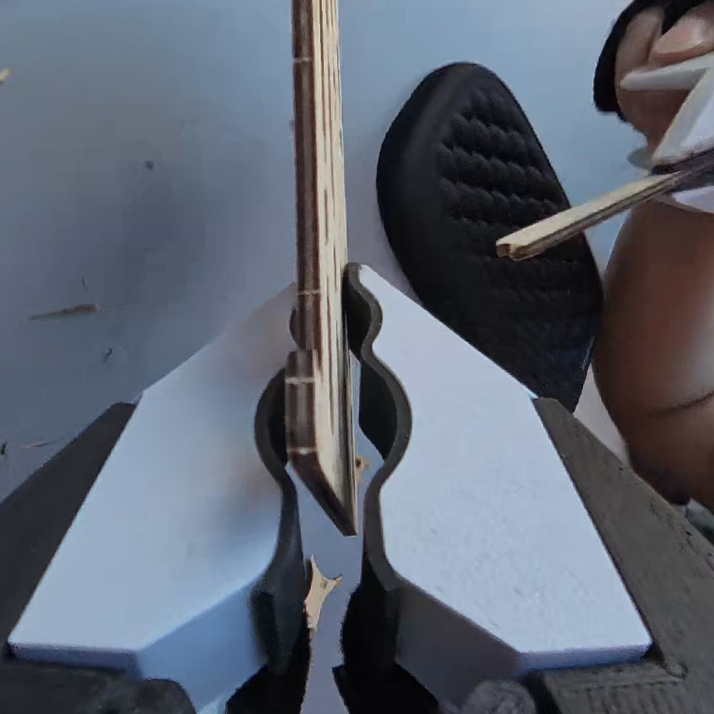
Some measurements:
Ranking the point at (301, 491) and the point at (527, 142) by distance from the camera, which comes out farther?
the point at (527, 142)
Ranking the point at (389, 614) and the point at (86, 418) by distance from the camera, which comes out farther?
the point at (86, 418)
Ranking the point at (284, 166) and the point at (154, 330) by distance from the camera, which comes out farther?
the point at (284, 166)
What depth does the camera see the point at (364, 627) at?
about 0.244m
